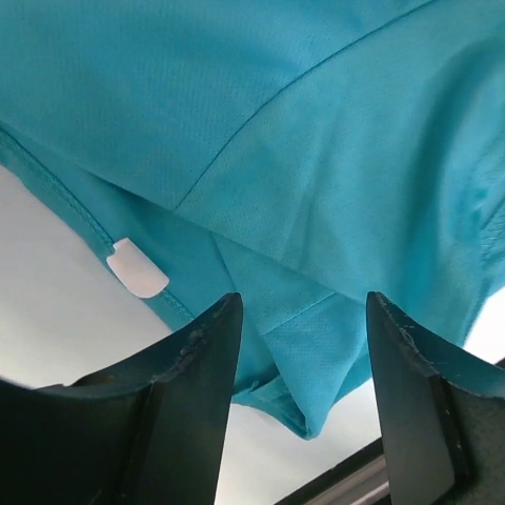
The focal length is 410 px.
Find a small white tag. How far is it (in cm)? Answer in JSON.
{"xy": [134, 268], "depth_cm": 16.3}
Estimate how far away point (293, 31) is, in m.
0.14
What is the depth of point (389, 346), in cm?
11.2
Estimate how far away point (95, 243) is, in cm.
16.9
